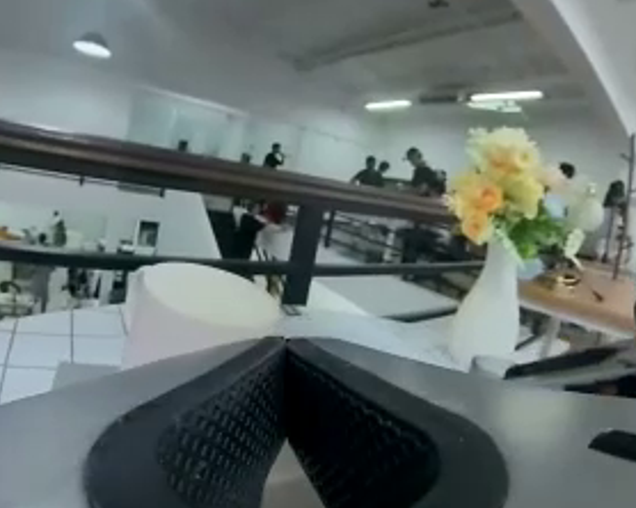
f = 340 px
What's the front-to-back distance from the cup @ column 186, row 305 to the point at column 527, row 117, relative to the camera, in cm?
~482.1 centimetres.
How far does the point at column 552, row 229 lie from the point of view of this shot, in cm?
~40.8 centimetres.
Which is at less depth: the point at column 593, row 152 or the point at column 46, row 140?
The point at column 46, row 140.
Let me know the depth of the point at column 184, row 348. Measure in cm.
~16.7 centimetres.
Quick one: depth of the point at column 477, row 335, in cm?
~51.2 centimetres.
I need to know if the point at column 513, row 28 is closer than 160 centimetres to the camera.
No.
